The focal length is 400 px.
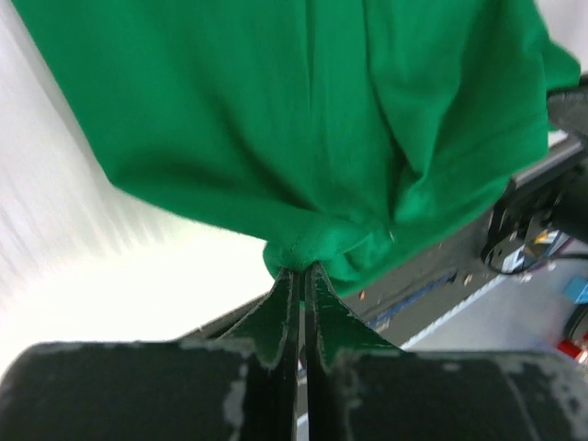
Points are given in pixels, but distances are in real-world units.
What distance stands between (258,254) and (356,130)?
3.20 inches

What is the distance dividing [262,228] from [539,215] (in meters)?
0.316

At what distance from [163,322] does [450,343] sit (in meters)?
0.321

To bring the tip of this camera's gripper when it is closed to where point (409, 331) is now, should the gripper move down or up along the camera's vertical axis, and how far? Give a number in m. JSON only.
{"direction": "down", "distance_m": 0.077}

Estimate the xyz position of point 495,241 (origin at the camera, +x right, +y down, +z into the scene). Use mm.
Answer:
(176, 18, 340)

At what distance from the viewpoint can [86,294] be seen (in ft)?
0.555

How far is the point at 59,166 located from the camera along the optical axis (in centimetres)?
14.1

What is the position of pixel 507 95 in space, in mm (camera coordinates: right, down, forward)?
(101, -59, 183)

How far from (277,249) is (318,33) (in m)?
0.092

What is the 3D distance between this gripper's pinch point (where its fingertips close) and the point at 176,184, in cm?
6.0

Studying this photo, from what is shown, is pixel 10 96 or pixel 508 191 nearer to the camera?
pixel 10 96

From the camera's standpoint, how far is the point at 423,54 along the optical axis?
19.5cm

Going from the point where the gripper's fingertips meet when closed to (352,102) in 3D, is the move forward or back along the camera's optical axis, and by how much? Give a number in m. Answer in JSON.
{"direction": "forward", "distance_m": 0.040}

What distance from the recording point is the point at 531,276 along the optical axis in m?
0.448

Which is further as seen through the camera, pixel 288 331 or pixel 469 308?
pixel 469 308

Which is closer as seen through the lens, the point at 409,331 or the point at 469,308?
the point at 409,331

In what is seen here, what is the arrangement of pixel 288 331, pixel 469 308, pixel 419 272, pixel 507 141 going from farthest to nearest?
1. pixel 469 308
2. pixel 419 272
3. pixel 507 141
4. pixel 288 331

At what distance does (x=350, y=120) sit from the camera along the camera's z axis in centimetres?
19.3

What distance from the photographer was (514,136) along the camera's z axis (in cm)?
18.5

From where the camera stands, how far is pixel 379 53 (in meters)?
0.186

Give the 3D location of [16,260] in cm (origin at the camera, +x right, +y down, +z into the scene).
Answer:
(-10.1, 1.5, 14.8)

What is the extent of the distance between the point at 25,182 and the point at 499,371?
153 millimetres

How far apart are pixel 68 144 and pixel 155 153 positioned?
0.029 m

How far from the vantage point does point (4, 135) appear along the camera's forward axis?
12.8 cm

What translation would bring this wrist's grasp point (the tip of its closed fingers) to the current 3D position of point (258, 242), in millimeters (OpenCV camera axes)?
(-22, -8, 57)

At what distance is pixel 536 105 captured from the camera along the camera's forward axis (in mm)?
179

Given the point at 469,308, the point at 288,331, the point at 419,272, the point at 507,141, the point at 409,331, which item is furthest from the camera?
the point at 469,308
